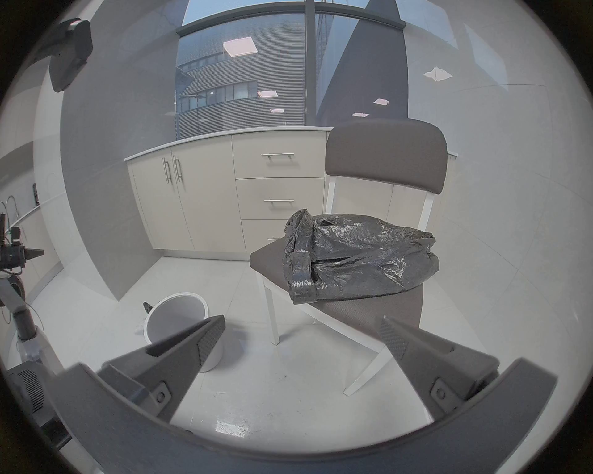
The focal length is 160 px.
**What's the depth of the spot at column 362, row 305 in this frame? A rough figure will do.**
Approximately 24 cm

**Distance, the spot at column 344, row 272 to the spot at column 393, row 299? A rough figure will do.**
Approximately 10 cm

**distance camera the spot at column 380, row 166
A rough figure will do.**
Approximately 42 cm

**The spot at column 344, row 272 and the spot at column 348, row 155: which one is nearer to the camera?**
The spot at column 344, row 272

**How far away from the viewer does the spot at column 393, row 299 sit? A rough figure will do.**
Approximately 24 cm

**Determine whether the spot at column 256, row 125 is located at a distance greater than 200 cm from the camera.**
No

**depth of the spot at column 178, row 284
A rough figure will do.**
Approximately 83 cm

